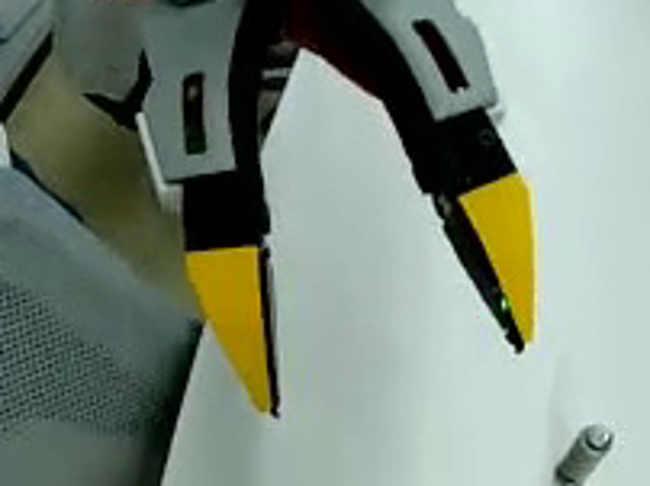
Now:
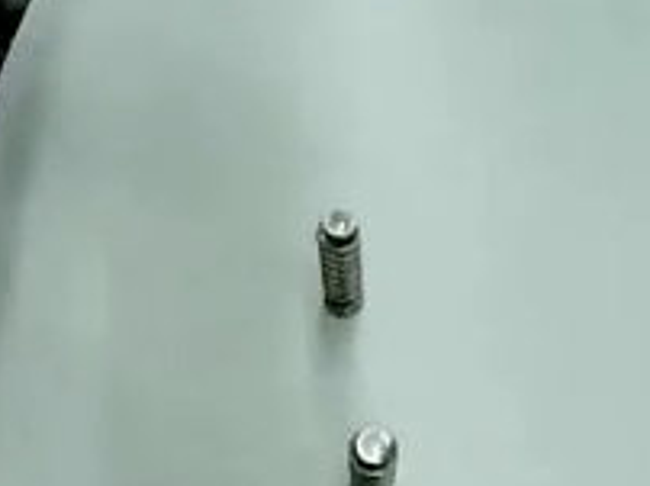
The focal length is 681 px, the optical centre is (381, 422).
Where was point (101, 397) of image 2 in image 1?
out of view
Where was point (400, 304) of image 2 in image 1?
[611, 482]
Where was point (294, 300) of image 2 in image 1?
[528, 465]
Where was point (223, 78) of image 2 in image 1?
hidden
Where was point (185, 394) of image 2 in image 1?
out of view
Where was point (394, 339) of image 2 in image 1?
out of view
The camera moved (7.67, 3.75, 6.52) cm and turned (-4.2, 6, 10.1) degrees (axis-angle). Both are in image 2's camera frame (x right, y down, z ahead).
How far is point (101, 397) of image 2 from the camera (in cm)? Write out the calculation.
Same point in image 1: out of view, so can't triangulate
Estimated depth ≈ 26.8 cm
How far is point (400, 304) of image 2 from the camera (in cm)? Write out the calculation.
Same point in image 1: (611, 482)
Lens distortion: too large to triangulate
Estimated depth ≈ 28.4 cm
